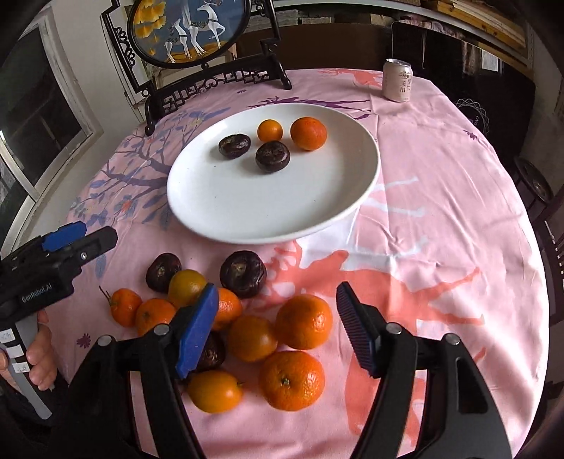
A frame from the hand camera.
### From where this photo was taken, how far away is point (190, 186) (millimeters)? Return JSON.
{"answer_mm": 251}

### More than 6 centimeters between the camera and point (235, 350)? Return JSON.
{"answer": true}

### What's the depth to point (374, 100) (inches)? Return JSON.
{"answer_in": 13.6}

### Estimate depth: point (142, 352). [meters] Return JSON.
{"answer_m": 0.058}

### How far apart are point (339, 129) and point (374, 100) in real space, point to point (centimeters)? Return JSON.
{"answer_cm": 18.3}

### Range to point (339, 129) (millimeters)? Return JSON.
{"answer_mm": 264}

